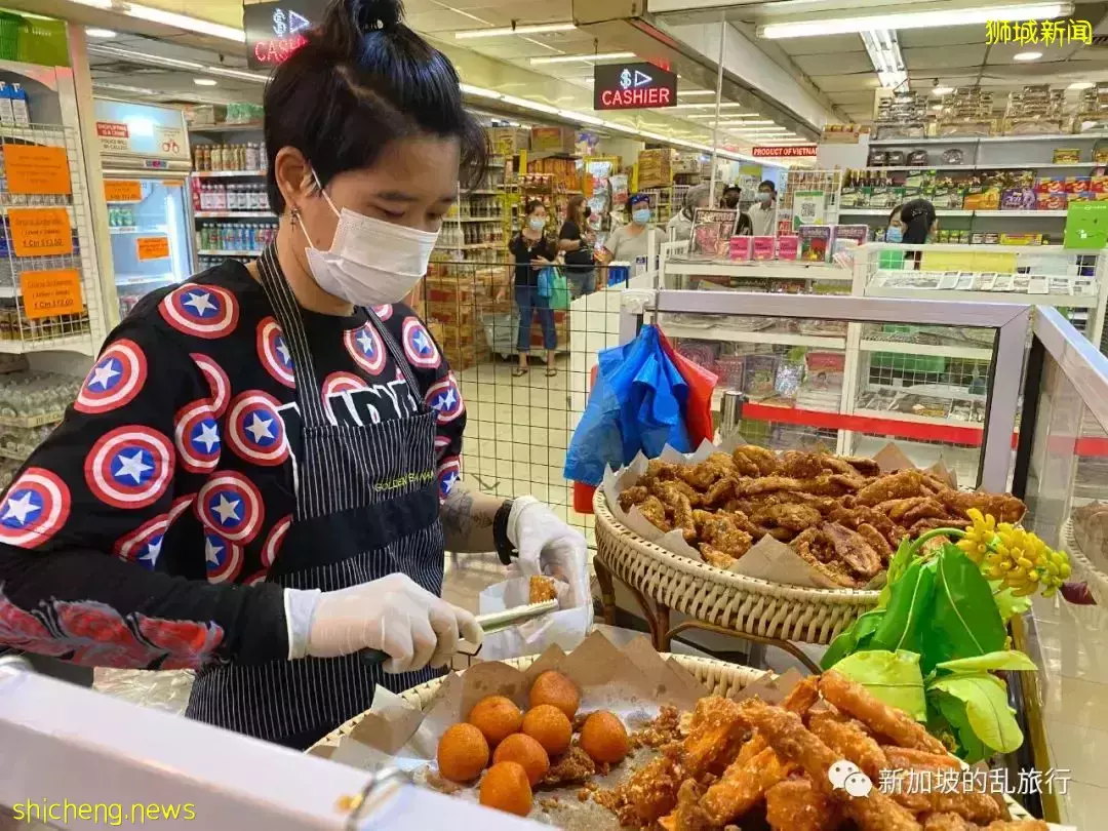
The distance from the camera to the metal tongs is 138 cm.
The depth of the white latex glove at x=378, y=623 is 125 cm.
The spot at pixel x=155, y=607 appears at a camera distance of 121 cm.
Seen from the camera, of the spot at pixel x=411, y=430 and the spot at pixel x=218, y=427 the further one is the spot at pixel x=411, y=430.
